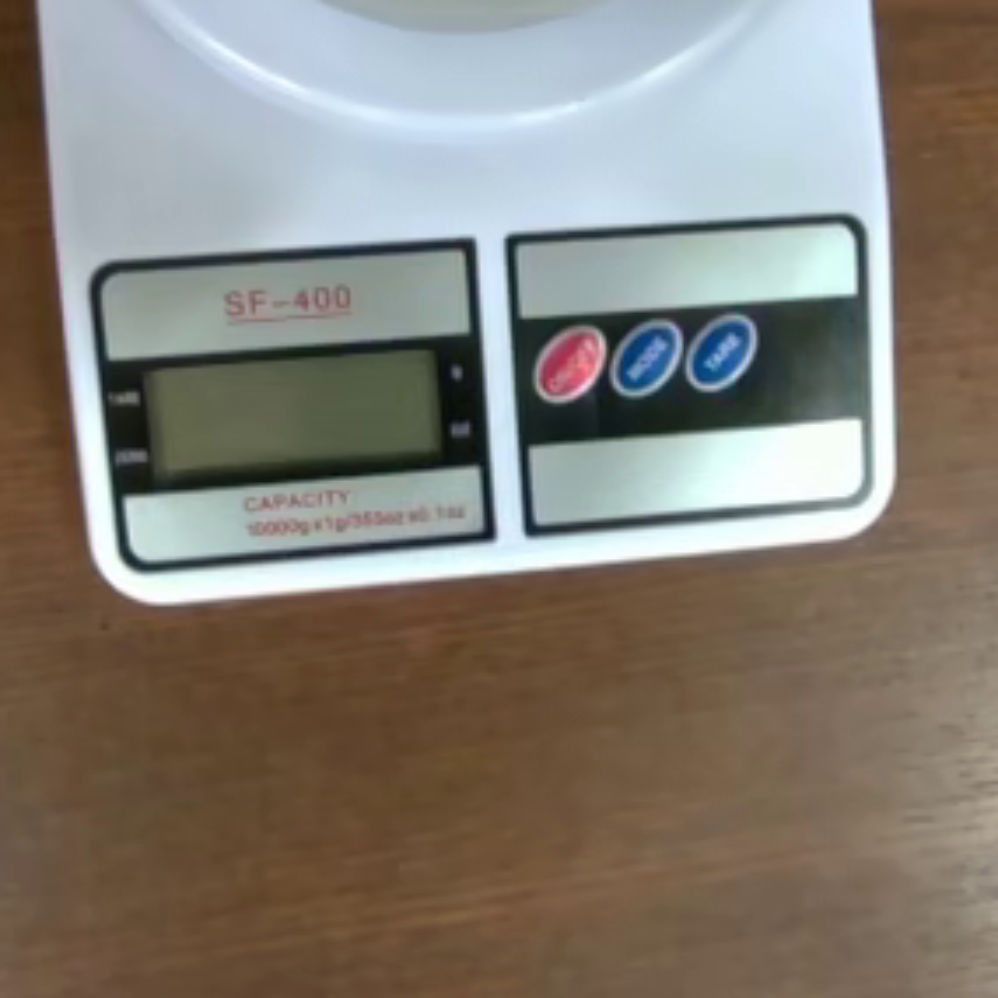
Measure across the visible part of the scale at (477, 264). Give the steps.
Physical size ≈ 15.2 cm
Opposite edges: (52, 200), (880, 137)
Size in pixels = √((880 - 52)² + (200 - 137)²) = 830 px
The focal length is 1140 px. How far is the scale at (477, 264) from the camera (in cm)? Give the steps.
Distance from the camera = focal length × physical size / size in pixels = 1140 × 15.2 / 830 = 20.9 cm
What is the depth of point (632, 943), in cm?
23.0
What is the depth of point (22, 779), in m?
0.218
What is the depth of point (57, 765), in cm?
21.9
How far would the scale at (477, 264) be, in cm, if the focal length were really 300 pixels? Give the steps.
Distance from the camera = focal length × physical size / size in pixels = 300 × 15.2 / 830 = 5.5 cm
